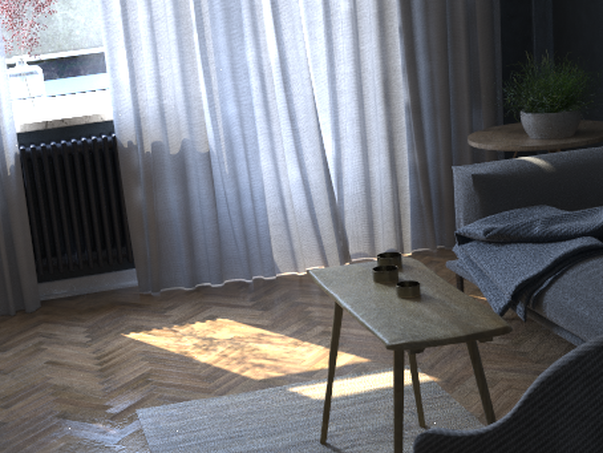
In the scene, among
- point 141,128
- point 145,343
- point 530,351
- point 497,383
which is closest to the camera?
point 497,383

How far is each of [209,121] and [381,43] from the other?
34.0 inches

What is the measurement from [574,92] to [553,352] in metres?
1.16

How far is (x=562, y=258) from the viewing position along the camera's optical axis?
12.7 feet

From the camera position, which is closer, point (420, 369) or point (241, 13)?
point (420, 369)

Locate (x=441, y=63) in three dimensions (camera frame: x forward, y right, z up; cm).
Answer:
(550, 63, 74)

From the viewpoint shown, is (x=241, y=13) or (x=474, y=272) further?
(x=241, y=13)

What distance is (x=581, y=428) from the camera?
2.09 m

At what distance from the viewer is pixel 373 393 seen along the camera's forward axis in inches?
156

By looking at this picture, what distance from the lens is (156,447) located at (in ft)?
12.0

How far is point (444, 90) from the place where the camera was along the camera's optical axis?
553cm

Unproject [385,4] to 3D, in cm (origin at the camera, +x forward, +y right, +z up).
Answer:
(539, 37, 99)

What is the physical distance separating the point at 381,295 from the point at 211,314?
75.1 inches

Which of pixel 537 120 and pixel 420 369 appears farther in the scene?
pixel 537 120

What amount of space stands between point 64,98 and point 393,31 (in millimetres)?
1546

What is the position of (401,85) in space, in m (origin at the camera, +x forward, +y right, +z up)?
(5.48, 0.45, 0.64)

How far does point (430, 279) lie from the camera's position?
330 centimetres

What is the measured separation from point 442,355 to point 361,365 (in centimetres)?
29

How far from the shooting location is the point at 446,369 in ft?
13.6

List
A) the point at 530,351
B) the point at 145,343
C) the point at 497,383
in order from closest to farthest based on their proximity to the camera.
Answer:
1. the point at 497,383
2. the point at 530,351
3. the point at 145,343

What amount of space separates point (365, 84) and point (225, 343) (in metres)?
1.50

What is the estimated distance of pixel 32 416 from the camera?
4.00m

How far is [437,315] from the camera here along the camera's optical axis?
2.99 meters
